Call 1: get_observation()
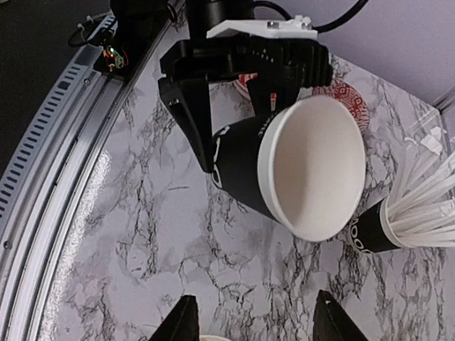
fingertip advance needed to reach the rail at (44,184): 0.23m
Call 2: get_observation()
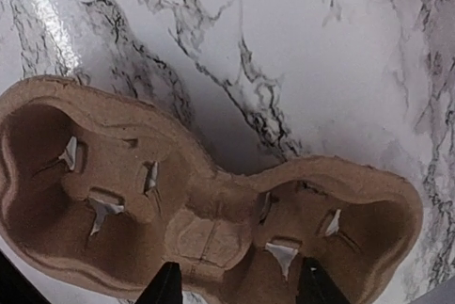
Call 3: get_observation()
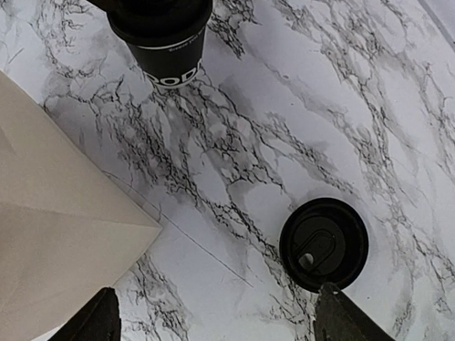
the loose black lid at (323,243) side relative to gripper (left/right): right
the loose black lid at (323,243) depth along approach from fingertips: 0.15m
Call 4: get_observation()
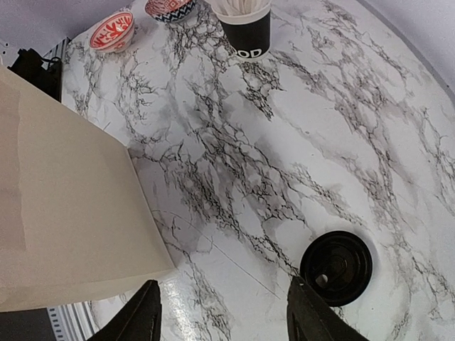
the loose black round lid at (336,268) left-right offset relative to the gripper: right by 0.14m
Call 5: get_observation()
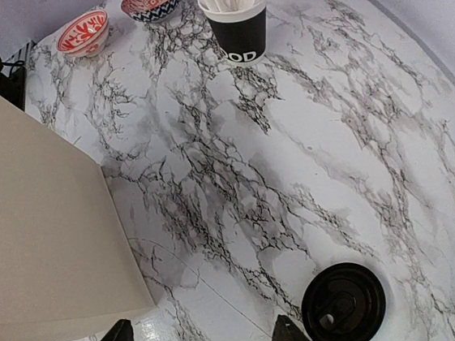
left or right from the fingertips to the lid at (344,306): right
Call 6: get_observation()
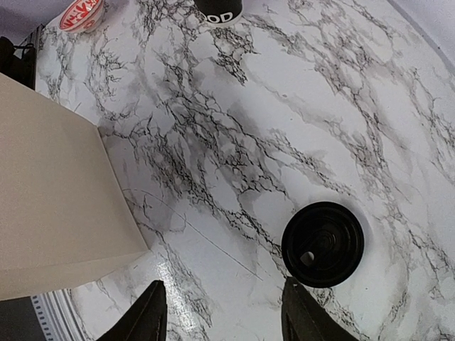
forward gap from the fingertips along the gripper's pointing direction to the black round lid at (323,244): 0.12m
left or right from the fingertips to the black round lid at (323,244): right
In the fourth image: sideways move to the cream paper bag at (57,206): left by 0.14m
